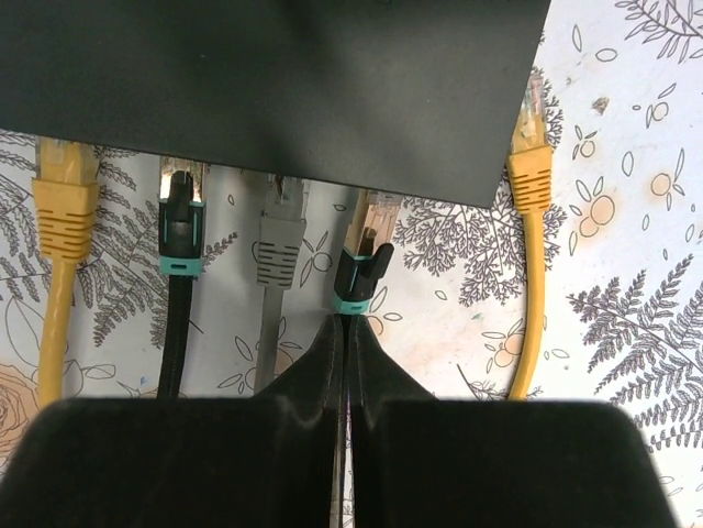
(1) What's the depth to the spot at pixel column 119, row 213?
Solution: 13.1 cm, roughly.
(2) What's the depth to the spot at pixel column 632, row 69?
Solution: 14.2 cm, roughly.
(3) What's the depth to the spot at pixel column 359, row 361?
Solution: 9.9 cm, roughly.
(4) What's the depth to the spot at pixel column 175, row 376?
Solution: 14.0 cm, roughly.
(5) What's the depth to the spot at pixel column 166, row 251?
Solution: 12.2 cm, roughly.
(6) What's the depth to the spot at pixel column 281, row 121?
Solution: 9.4 cm, roughly.
